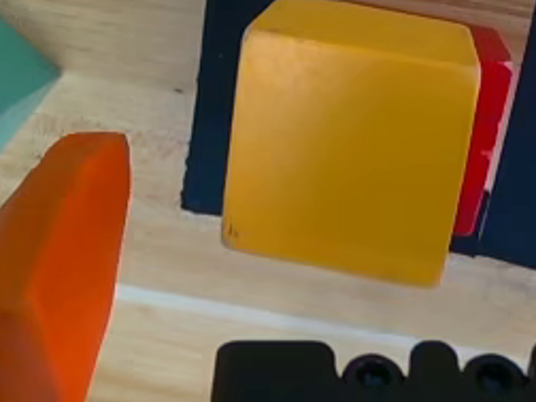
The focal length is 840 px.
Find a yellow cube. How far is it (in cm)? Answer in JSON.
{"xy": [354, 96], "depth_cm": 13.3}
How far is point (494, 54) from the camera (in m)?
0.180
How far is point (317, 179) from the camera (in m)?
0.137
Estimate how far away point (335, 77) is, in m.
0.133
